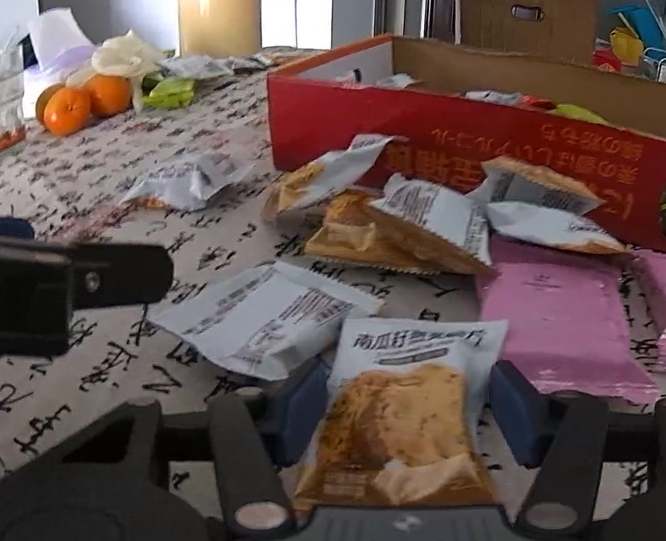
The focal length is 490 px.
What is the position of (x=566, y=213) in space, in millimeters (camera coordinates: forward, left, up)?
(205, -105, 26)

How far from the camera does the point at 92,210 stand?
30.8 cm

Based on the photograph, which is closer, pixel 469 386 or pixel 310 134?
pixel 469 386

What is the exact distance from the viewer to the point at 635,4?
6.872 ft

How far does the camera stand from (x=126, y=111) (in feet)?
1.667

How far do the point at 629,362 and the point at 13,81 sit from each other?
549 mm

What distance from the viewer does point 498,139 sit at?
259 millimetres

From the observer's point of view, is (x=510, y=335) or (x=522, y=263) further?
(x=522, y=263)

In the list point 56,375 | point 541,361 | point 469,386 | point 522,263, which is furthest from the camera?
point 522,263

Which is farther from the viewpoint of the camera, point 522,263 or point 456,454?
point 522,263

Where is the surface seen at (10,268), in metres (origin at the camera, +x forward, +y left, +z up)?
(0.077, 0.060, 0.000)

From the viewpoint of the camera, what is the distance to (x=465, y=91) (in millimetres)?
463

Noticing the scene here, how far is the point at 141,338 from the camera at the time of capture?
205mm

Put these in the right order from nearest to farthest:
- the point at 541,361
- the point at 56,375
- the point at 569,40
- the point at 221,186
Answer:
1. the point at 541,361
2. the point at 56,375
3. the point at 221,186
4. the point at 569,40

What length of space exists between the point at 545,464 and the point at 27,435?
181 millimetres

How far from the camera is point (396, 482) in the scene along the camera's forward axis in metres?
0.108

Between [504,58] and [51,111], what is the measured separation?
459 millimetres

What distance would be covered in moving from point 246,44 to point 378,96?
20.75 inches

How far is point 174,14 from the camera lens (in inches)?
116.06

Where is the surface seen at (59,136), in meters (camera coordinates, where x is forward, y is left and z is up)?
(0.447, 0.291, 0.134)

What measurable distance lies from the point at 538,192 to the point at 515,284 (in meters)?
0.049

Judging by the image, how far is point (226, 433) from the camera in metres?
0.080

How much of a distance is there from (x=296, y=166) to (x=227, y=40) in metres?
0.475
